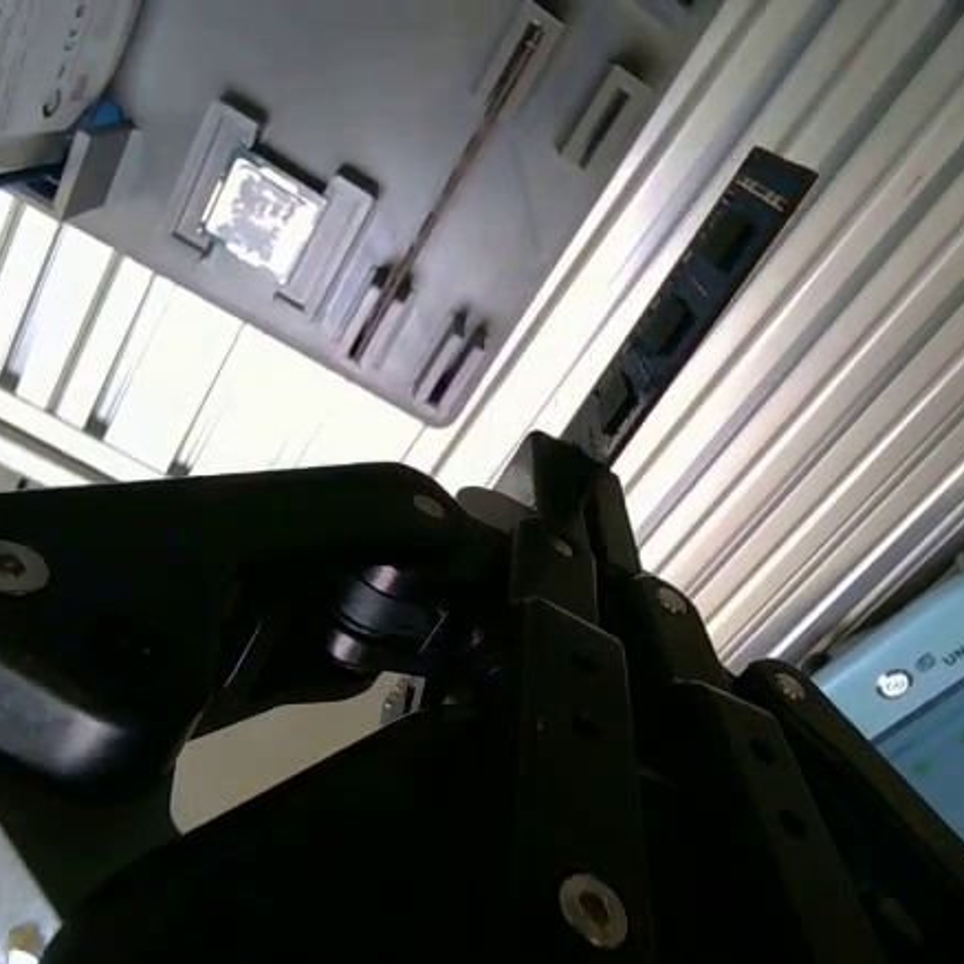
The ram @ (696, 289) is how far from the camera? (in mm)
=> 144 mm
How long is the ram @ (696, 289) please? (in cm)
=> 5.6 cm
